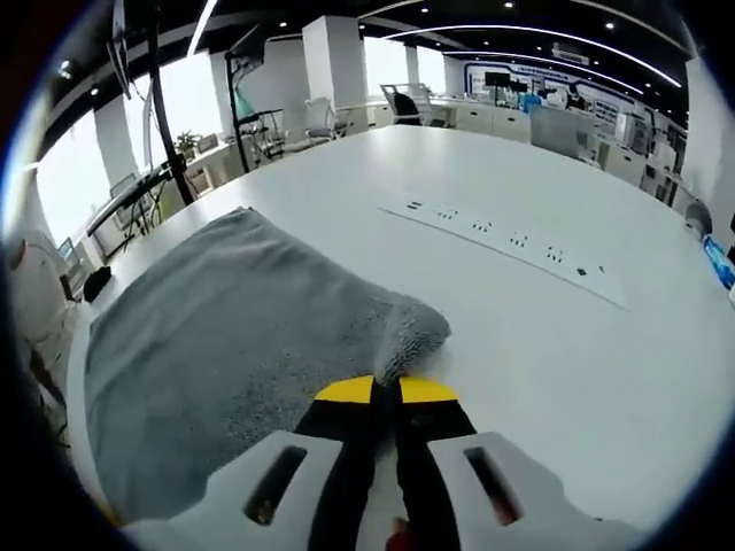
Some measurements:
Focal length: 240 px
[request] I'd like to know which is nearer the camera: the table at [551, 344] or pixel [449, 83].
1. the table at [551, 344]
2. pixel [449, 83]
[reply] 1
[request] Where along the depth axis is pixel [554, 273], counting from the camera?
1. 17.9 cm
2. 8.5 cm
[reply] 1
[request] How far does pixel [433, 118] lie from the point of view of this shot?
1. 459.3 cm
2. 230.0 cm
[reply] 2
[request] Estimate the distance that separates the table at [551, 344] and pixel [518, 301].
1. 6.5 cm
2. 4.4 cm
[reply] 2
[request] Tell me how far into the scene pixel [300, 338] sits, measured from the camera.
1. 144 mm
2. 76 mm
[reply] 1
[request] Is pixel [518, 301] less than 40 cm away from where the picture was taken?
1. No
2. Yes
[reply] 2
